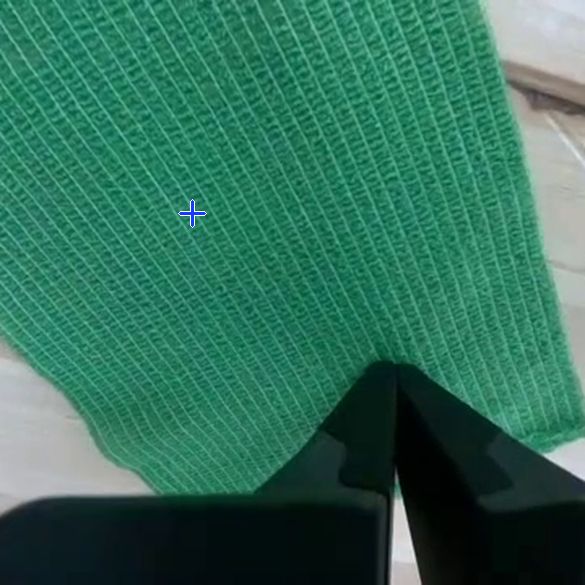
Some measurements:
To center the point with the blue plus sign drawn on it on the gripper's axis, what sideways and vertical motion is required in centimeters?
3.7 centimeters to the left, then 3.7 centimeters up
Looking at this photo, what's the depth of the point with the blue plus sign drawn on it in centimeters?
about 9.0 centimeters
